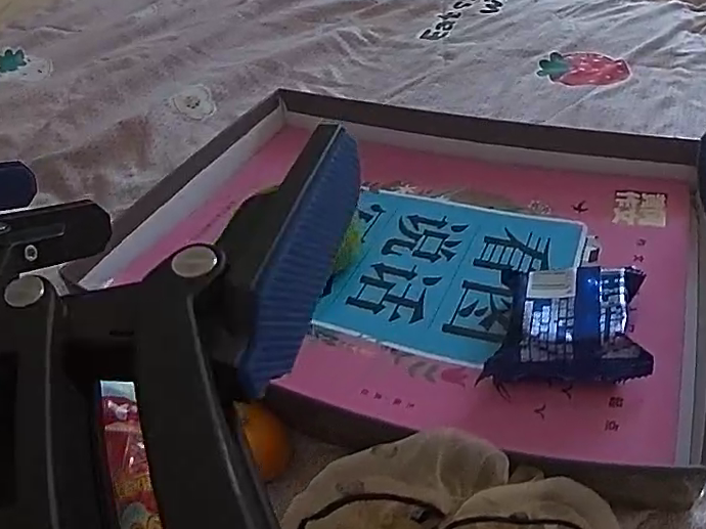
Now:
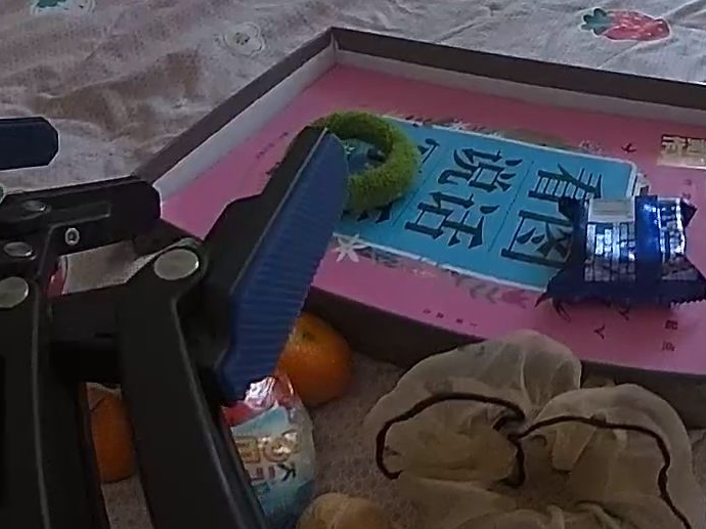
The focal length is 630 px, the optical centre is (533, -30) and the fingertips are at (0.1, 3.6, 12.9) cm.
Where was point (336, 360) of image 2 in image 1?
[273, 444]
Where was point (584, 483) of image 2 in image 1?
out of view
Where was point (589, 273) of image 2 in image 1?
[526, 354]
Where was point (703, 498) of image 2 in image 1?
out of view
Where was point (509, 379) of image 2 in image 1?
[426, 478]
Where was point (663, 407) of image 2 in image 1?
[593, 500]
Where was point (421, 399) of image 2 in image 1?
[333, 499]
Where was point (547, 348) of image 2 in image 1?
[468, 445]
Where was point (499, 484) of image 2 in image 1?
out of view
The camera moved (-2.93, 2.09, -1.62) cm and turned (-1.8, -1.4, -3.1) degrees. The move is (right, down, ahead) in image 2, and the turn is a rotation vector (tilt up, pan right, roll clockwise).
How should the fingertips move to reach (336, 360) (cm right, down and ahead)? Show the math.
Same point in image 1: (273, 444)
Lens distortion: too large to triangulate
Depth ≈ 19.7 cm
Right of the camera ≈ -7.5 cm
Down from the camera ≈ 14.8 cm
From the fingertips = (right, down, depth) − fingertips = (-7.5, 14.8, 19.7) − (0.1, 3.6, 12.9) = (-7.6, 11.2, 6.8) cm
Is that point where the fingertips would close? no
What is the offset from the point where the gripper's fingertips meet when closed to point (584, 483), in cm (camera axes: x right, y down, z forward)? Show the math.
Same point in image 1: out of view, so can't triangulate
Depth ≈ 15.0 cm
Right of the camera ≈ 1.6 cm
Down from the camera ≈ 16.3 cm
From the fingertips = (right, down, depth) − fingertips = (1.6, 16.3, 15.0) − (0.1, 3.6, 12.9) = (1.5, 12.7, 2.1) cm
Is that point where the fingertips would close? no
